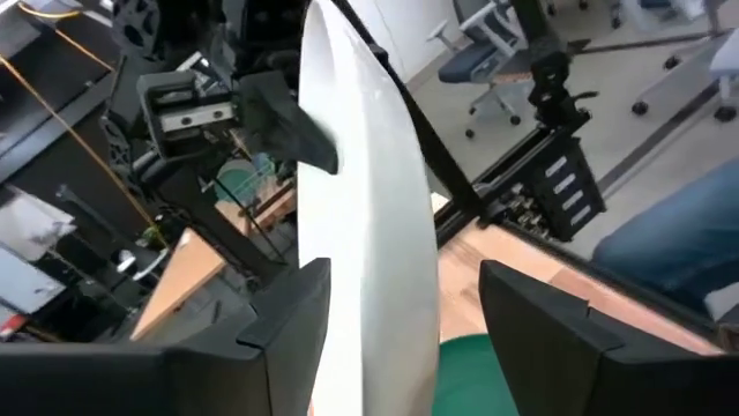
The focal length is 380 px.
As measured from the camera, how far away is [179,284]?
203.2 centimetres

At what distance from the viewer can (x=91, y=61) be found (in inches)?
140.34

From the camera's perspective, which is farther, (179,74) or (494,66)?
(494,66)

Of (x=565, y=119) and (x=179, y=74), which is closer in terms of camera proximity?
(x=179, y=74)

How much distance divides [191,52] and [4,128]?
469.9 cm

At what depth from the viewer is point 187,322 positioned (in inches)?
132.15

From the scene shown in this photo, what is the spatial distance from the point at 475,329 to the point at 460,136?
260.8 cm

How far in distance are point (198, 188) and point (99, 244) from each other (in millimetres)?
4140

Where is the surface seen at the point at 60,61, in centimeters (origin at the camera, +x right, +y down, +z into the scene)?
(-297.1, -142.4, 351.4)

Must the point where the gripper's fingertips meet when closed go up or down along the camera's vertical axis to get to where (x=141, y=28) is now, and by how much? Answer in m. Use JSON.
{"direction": "up", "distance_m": 0.177}

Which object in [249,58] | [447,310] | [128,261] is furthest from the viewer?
[128,261]

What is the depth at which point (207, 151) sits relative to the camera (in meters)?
0.27

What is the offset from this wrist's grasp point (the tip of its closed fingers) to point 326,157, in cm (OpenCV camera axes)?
(-4.2, -5.5, 14.0)

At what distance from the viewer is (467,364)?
440 mm

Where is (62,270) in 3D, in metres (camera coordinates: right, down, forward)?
(-3.185, 0.606, 3.794)

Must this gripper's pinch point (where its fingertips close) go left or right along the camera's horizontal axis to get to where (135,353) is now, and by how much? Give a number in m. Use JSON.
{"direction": "left", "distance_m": 0.032}

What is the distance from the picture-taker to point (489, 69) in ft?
8.46

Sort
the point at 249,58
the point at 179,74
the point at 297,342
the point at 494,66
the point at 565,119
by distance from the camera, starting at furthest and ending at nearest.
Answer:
the point at 494,66
the point at 565,119
the point at 249,58
the point at 179,74
the point at 297,342

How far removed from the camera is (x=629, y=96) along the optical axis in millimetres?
2047

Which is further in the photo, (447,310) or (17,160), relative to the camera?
(17,160)

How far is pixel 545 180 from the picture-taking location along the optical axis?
0.68 meters

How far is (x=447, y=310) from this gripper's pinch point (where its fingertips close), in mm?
470

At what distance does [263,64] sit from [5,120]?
15.699ft

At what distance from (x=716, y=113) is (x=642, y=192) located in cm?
48.5

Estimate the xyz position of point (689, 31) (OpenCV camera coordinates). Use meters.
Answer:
(1.841, -1.047, 2.156)

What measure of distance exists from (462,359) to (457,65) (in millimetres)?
2591

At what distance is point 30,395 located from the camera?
0.04 metres
